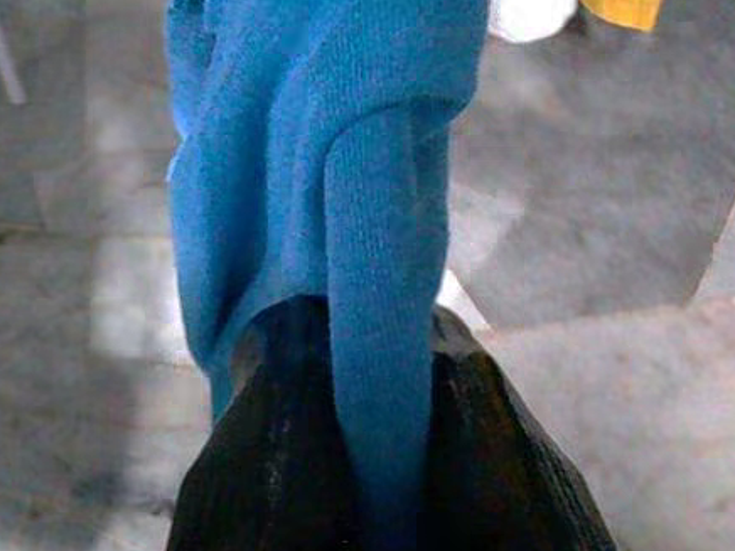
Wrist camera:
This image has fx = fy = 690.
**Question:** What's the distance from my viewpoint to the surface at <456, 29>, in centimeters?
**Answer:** 7.2cm

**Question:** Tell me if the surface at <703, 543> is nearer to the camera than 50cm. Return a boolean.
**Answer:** false

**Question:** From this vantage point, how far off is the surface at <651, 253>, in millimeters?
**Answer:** 747mm

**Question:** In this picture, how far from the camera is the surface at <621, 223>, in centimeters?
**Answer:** 76.0cm

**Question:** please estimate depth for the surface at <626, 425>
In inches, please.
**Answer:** 27.1in

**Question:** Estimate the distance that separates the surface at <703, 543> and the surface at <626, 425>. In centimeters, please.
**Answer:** 12.4cm

